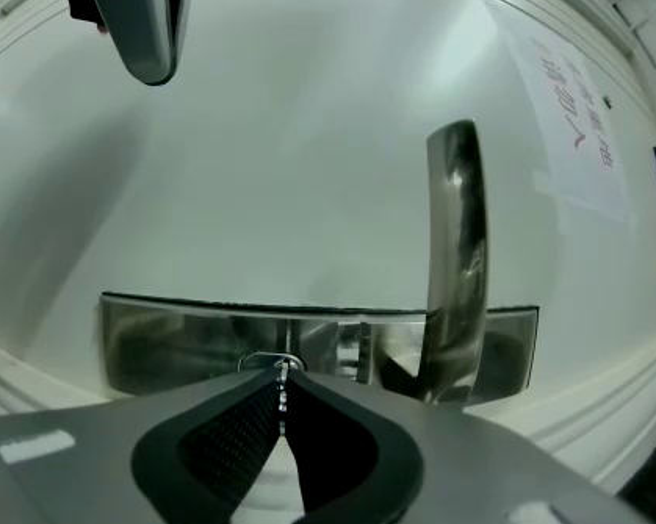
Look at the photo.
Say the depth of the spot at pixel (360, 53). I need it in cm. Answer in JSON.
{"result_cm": 15.9}

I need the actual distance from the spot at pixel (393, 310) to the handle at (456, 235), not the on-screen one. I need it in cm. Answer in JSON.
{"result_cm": 7.7}

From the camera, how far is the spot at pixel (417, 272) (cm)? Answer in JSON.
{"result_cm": 15.5}

